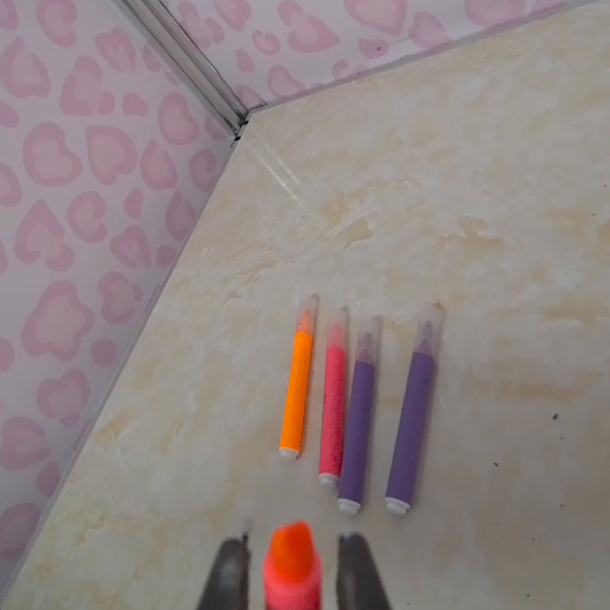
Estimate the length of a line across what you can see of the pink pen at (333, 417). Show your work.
True span ≈ 13.8 cm
Opposite edges: (329, 485), (340, 308)
Span in pixels = √((340 - 329)² + (485 - 308)²) = 177 px
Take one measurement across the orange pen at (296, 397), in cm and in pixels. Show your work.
True span ≈ 13.6 cm
Opposite edges: (288, 458), (311, 295)
Span in pixels = √((311 - 288)² + (458 - 295)²) = 165 px
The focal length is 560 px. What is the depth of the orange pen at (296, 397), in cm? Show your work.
Distance = focal length · true span / span in pixels = 560 · 13.6 / 165 = 46.2 cm
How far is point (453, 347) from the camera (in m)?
0.386
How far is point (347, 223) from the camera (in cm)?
53.3
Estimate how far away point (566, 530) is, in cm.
28.7
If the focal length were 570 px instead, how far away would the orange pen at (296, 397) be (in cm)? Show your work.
Distance = focal length · true span / span in pixels = 570 · 13.6 / 165 = 47.0 cm
